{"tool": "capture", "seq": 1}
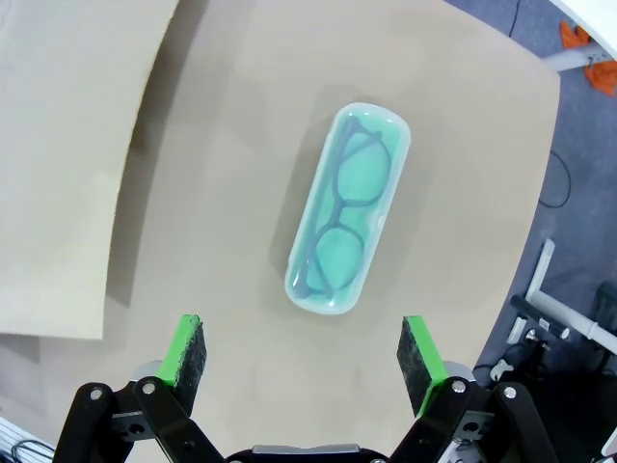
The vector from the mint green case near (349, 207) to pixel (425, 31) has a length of 7 in.
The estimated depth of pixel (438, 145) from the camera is 10 in.
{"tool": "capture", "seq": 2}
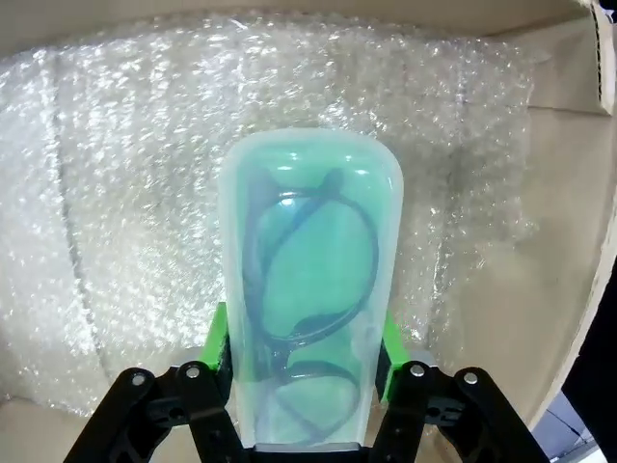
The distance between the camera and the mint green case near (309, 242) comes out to 4 in.
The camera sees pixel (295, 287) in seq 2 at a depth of 5 in.
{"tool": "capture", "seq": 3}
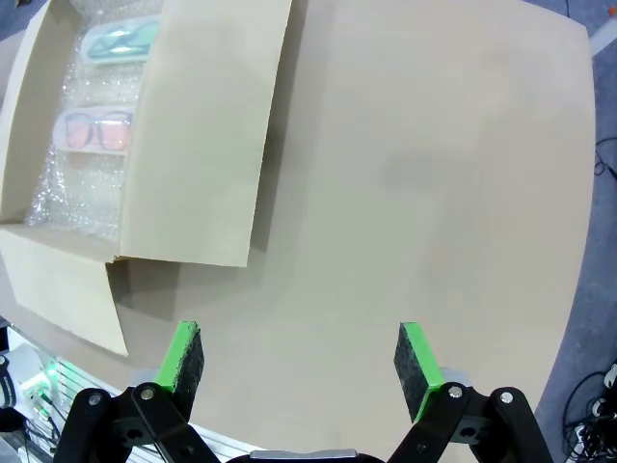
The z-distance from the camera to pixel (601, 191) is 37 in.
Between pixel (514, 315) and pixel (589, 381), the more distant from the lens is pixel (589, 381).
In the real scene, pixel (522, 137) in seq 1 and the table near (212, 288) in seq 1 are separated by 12 in, point to point.
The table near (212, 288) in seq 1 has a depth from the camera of 12 in.
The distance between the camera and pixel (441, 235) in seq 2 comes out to 7 in.
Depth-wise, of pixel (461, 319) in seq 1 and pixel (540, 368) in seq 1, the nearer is pixel (461, 319) in seq 1.
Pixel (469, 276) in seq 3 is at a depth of 13 in.
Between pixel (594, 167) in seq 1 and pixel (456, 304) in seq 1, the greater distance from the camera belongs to pixel (594, 167) in seq 1.
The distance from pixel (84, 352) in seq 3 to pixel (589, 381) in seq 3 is 64 in.
